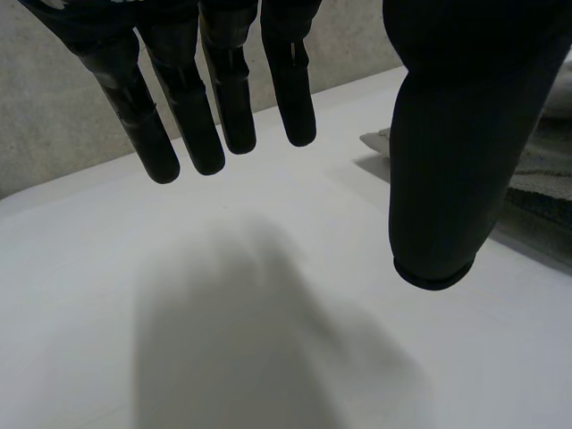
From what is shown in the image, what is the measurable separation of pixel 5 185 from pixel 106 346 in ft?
1.595

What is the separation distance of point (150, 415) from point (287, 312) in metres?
0.101

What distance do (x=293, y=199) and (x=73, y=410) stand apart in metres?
0.245

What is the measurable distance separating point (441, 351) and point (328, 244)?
0.400 feet

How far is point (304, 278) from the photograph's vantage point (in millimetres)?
264

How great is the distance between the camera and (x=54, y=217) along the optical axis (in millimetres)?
458

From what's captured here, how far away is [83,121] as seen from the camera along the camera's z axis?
575 mm

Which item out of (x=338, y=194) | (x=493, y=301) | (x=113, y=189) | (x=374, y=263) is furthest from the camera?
(x=113, y=189)

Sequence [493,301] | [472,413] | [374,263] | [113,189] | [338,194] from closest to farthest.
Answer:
[472,413] < [493,301] < [374,263] < [338,194] < [113,189]

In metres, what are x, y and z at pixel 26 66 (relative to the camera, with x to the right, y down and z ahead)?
(-0.392, -0.227, 0.523)

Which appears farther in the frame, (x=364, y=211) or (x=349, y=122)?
(x=349, y=122)

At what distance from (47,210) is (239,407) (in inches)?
17.23

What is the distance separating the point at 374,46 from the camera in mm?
696

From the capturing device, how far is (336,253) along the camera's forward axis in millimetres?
280

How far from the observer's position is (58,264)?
357mm

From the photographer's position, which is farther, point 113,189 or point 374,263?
point 113,189

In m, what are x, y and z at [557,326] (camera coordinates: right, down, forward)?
(0.149, 0.060, 0.192)

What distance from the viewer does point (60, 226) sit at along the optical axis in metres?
0.434

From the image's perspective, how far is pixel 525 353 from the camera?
0.599 ft

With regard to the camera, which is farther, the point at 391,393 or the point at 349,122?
the point at 349,122

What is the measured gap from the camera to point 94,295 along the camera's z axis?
0.988ft

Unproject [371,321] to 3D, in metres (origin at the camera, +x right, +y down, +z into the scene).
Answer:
(0.053, 0.065, 0.220)

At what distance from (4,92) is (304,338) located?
23.48 inches
